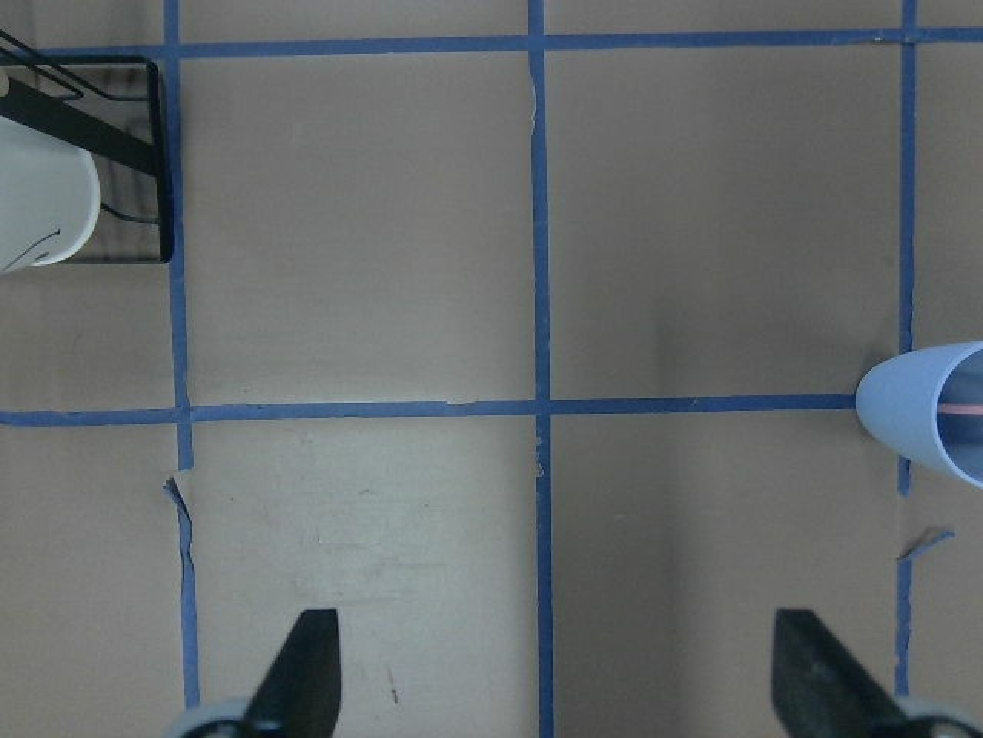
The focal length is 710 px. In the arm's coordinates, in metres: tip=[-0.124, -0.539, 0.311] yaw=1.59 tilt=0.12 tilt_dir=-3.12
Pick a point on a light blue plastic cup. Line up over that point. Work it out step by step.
Light blue plastic cup: at (902, 392)
Going straight down, the gripper lands at: (519, 462)
Offset right in the picture ≈ 0.217 m
Offset up in the picture ≈ 0.045 m
Picture right, in the arm's axes = (cos(yaw), sin(yaw)) = (cos(1.59), sin(1.59)) = (-0.019, 1.000)
Picture up, in the arm's axes = (-sin(yaw), cos(yaw)) = (-1.000, -0.019)
Move = offset right × picture right + offset up × picture up = 0.217 × (-0.019, 1.000) + 0.045 × (-1.000, -0.019) = (-0.049, 0.216) m
Target = tip + move = (-0.124, -0.539) + (-0.049, 0.216) = (-0.173, -0.323) m
Distance to move = √((-0.049)² + 0.216²) = 0.221 m
Lined up already (within 0.02 m)? 0.221 ≥ 0.02, so no
